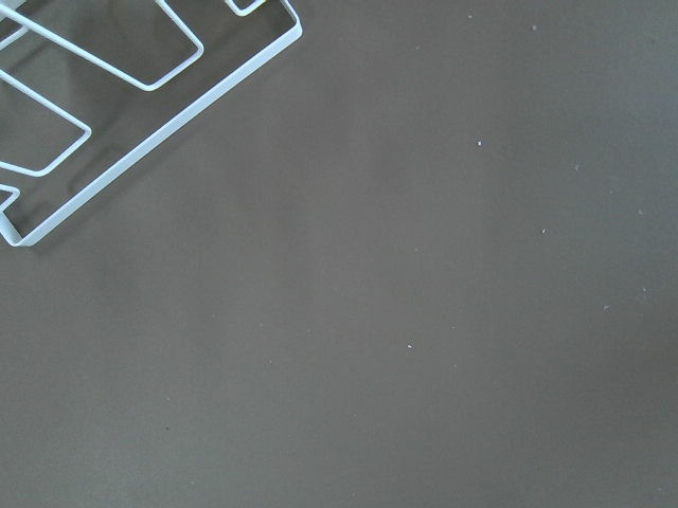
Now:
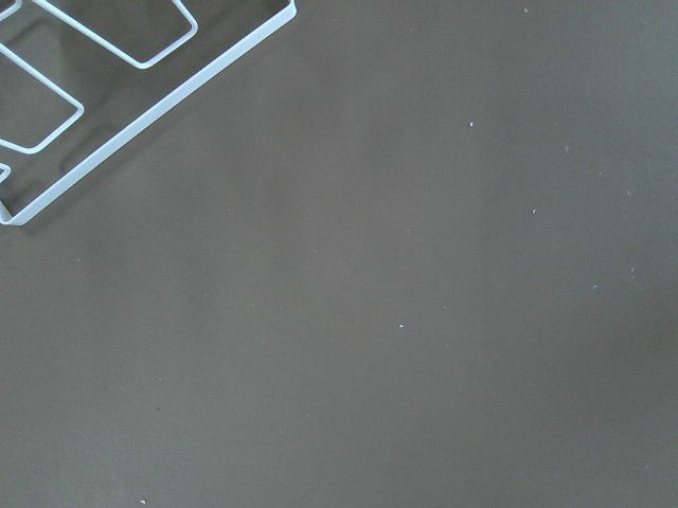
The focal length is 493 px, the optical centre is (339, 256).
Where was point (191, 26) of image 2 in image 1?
[197, 48]
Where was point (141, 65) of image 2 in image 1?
[148, 87]
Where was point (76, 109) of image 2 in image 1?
[84, 132]
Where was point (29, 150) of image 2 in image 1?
[37, 173]
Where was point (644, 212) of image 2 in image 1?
[656, 231]
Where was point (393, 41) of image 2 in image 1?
[400, 60]
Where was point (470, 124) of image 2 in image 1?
[479, 143]
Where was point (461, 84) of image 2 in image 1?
[469, 103]
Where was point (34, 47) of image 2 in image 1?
[38, 72]
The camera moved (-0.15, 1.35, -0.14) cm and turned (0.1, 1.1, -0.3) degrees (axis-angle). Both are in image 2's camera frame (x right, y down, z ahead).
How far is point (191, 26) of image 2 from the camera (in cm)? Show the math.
Match in image 1: (197, 48)
Lens distortion: small
Without the rotation = (197, 48) rotated by (-0.1, -1.1, 0.3) degrees = (188, 47)
Disparity in y = 47 - 26 = 21 px
Pixels from centre = 47 - 256 = -209 px
Depth = (focal length · move down - pixels from centre · move ahead) / disparity = (493 · 1.35 - (-209) · (-0.14)) / 21 = (665.55 - 29.26) / 21 = 636.29 / 21 = 30.3 cm
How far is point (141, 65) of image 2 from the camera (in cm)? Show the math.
Match in image 1: (148, 87)
Lens distortion: small
Without the rotation = (148, 87) rotated by (-0.1, -1.1, 0.3) degrees = (138, 86)
Disparity in y = 86 - 65 = 21 px
Pixels from centre = 86 - 256 = -170 px
Depth = (focal length · move down - pixels from centre · move ahead) / disparity = (493 · 1.35 - (-170) · (-0.14)) / 21 = (665.55 - 23.8) / 21 = 641.75 / 21 = 30.6 cm
